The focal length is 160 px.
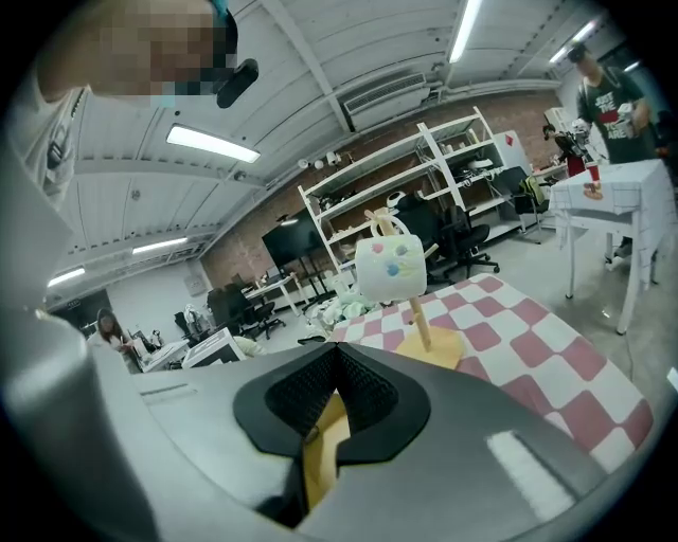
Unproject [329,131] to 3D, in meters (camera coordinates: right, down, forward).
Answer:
(-0.146, -2.450, 2.392)

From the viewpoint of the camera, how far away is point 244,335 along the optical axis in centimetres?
286.9

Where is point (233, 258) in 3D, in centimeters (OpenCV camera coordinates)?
(-288.6, -22.4, 397.0)

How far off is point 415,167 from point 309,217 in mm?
1786

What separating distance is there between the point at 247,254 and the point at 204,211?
1458 millimetres

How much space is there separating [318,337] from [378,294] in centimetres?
178.5

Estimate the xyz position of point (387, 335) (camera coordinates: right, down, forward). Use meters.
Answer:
(0.150, 0.208, 0.455)

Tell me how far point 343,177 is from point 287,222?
125.6cm

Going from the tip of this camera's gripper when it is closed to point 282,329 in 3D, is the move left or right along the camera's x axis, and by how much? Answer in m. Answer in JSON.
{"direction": "left", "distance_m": 0.997}

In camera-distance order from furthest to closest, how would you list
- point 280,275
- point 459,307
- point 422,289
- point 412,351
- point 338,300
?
point 280,275 > point 338,300 > point 459,307 > point 412,351 > point 422,289

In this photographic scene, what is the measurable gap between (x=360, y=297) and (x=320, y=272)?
1.911 m

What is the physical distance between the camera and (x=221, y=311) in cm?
221.7

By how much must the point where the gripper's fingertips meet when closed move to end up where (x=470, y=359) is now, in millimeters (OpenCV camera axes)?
(275, 134, 135)

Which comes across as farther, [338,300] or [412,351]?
[338,300]

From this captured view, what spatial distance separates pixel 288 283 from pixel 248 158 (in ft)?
8.574

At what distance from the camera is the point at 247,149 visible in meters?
1.576

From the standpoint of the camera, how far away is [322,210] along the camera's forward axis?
8.067 feet

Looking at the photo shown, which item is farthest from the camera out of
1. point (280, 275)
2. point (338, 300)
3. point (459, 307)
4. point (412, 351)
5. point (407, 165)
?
point (280, 275)

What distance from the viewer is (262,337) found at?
272.9cm

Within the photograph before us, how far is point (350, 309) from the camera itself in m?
1.091

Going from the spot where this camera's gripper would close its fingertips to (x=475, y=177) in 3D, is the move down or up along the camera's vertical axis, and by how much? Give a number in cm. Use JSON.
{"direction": "up", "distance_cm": 126.5}

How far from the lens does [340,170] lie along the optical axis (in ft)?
6.828

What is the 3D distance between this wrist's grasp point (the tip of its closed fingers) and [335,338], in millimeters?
502

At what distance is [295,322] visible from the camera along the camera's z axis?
9.194ft

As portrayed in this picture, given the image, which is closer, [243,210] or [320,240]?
[320,240]

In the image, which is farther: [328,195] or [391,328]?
[328,195]

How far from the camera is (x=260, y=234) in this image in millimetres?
3511
